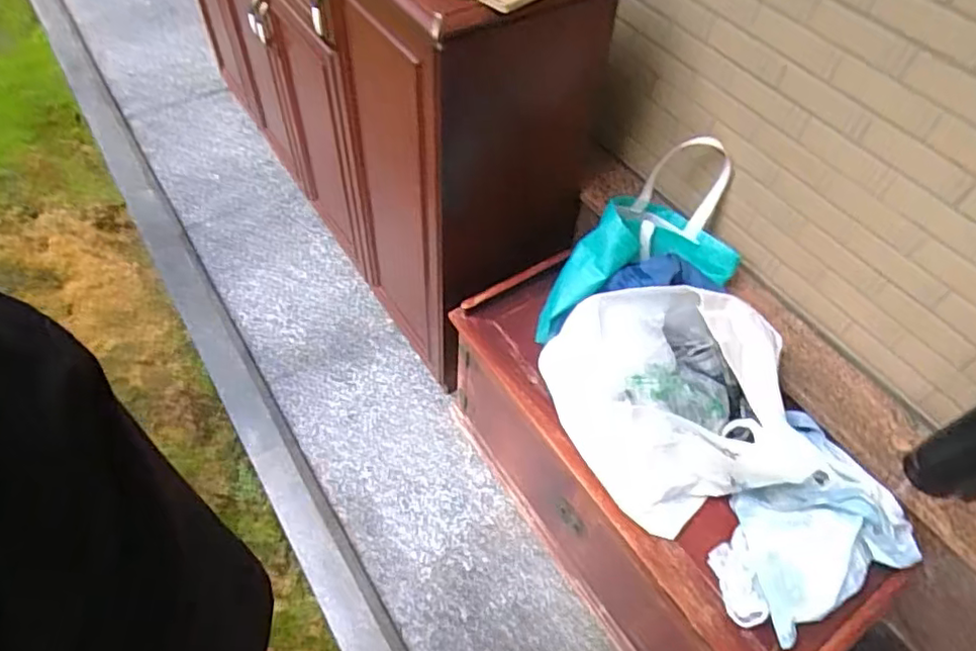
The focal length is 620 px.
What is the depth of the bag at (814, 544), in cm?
92.2
